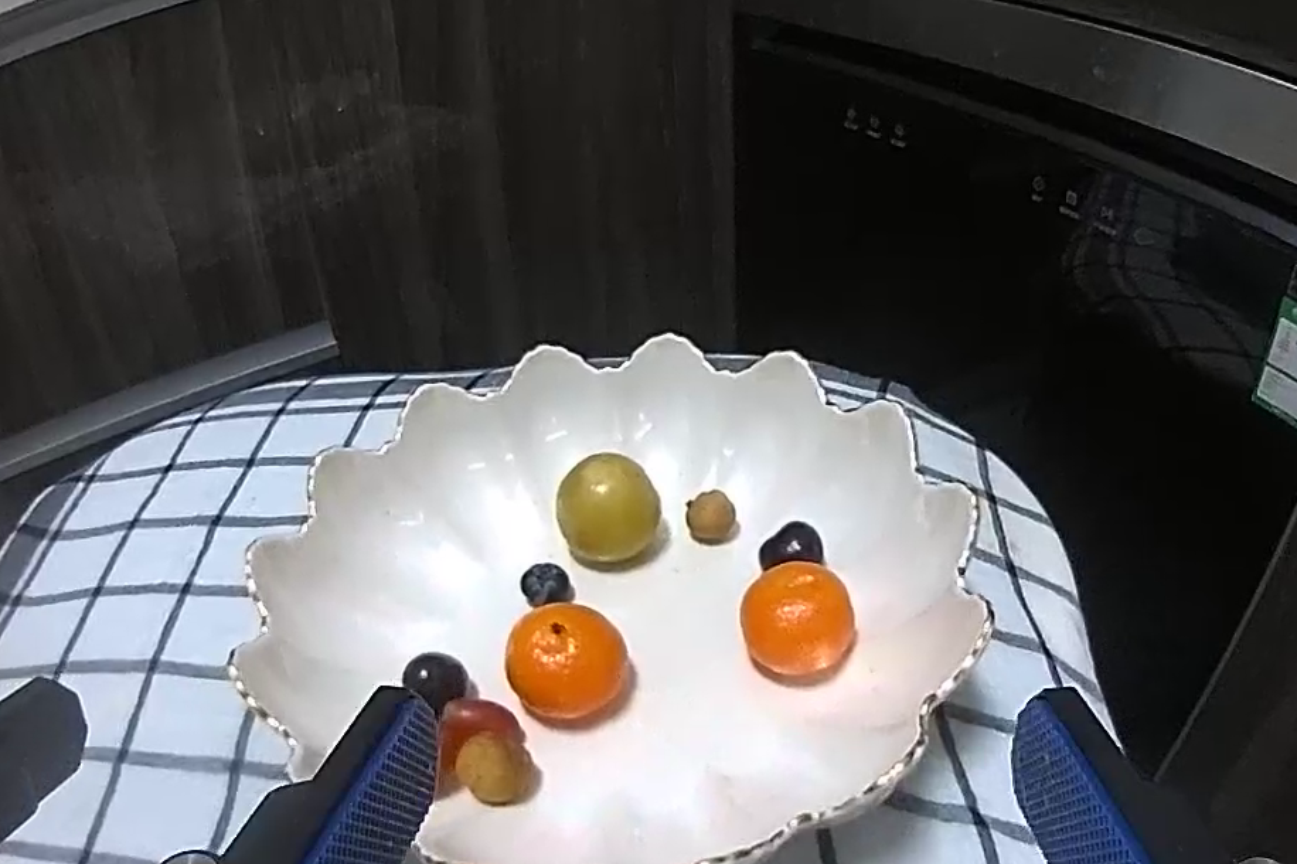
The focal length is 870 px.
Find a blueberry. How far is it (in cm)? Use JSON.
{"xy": [795, 541], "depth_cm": 37.5}
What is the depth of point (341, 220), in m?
0.692
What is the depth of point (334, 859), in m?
0.079
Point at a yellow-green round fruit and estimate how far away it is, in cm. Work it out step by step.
Pixel: (606, 503)
Edges: (577, 465), (638, 556)
Apparent size = √((638 − 577)² + (556 − 465)²) = 110 px
Real size ≈ 4.9 cm
Depth = focal length × real size ÷ apparent size = 870 × 4.9 ÷ 110 = 38.8 cm
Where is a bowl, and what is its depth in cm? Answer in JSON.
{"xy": [715, 759], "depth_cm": 31.2}
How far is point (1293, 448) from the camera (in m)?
0.414
